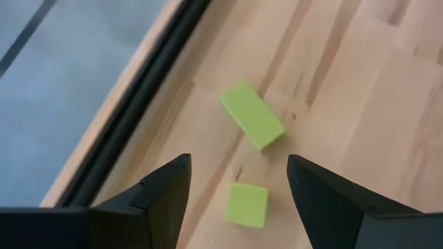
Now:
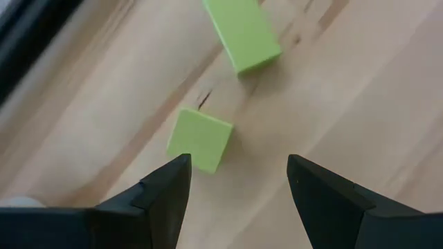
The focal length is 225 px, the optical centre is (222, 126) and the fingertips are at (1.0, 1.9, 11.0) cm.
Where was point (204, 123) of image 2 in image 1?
[248, 192]
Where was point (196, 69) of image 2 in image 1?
[229, 152]
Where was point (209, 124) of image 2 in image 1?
[250, 191]
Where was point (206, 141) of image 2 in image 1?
[252, 205]
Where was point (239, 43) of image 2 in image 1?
[255, 129]
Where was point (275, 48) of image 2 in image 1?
[281, 128]
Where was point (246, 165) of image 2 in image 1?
[284, 218]
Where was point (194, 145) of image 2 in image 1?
[244, 209]
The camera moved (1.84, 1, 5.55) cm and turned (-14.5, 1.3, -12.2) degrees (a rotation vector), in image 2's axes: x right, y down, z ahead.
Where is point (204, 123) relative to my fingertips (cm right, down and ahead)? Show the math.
Same point in image 1: (248, 192)
Lens distortion: small
Corrected for the turn = (248, 192) rotated by (14.5, -1.3, 12.2) degrees = (234, 137)
Parallax in x = 234 - 204 = 30 px
Pixels from centre = 234 - 222 = 12 px
Depth = (focal length * move right - pixels from centre * move ahead) / parallax = (225 * 1.84 - 12 * 5.55) / 30 = (414 - 66.6) / 30 = 347.4 / 30 = 11.6 cm
Right of the camera = (x - centre x) * depth / focal length = (204 - 222) * 11.6 / 225 = -0.9 cm
Down from the camera = (y - centre y) * depth / focal length = (123 - 126) * 11.6 / 225 = -0.2 cm
From the fingertips = (right, down, depth) - fingertips = (-0.9, -0.2, 11.6) - (1.0, 1.9, 11.0) = (-1.9, -2.1, 0.6) cm
Between the fingers? maybe
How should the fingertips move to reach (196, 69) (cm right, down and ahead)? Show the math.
Same point in image 1: (229, 152)
Lens distortion: small
Corrected for the turn = (229, 152) rotated by (14.5, -1.3, 12.2) degrees = (224, 96)
Parallax in x = 224 - 196 = 28 px
Pixels from centre = 224 - 222 = 2 px
Depth = (focal length * move right - pixels from centre * move ahead) / parallax = (225 * 1.84 - 2 * 5.55) / 28 = (414 - 11.1) / 28 = 402.9 / 28 = 14.4 cm
Right of the camera = (x - centre x) * depth / focal length = (196 - 222) * 14.4 / 225 = -1.7 cm
Down from the camera = (y - centre y) * depth / focal length = (69 - 126) * 14.4 / 225 = -3.6 cm
From the fingertips = (right, down, depth) - fingertips = (-1.7, -3.6, 14.4) - (1.0, 1.9, 11.0) = (-2.7, -5.5, 3.4) cm
Between the fingers? no
